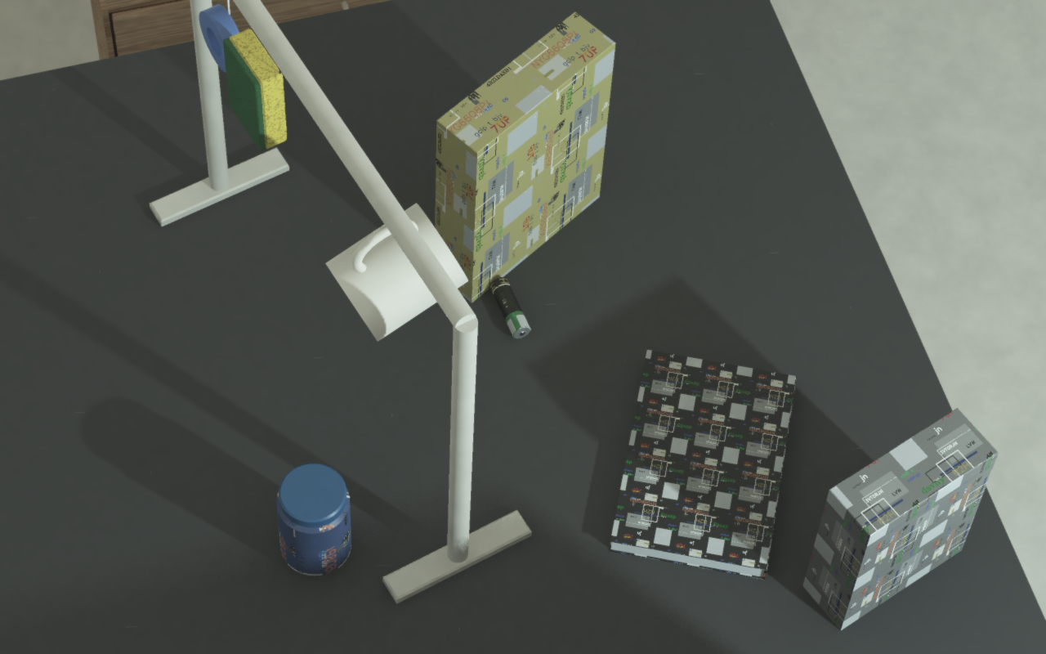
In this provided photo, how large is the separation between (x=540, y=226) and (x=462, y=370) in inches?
21.16

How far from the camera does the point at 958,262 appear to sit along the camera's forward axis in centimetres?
405.0

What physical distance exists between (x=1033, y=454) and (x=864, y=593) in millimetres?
1291

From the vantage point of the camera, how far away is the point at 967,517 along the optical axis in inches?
105.17

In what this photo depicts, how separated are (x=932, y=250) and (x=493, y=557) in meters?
1.534

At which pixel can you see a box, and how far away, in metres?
(898, 518), 2.535 metres

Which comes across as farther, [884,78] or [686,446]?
[884,78]

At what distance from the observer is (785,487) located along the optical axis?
2781 mm

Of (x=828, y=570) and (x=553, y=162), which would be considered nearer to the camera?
(x=828, y=570)

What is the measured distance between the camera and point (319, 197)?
9.717 ft

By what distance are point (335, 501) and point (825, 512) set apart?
0.485m

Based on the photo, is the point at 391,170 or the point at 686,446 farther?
the point at 391,170

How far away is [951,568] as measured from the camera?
2.736m

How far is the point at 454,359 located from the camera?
238.2cm

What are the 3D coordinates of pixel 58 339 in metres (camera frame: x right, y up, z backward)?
(-0.503, -0.014, -2.847)

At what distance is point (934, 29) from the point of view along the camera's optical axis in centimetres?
429.9

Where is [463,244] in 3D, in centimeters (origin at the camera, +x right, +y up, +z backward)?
(-6.3, 8.8, -281.5)

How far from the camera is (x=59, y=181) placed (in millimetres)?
2960
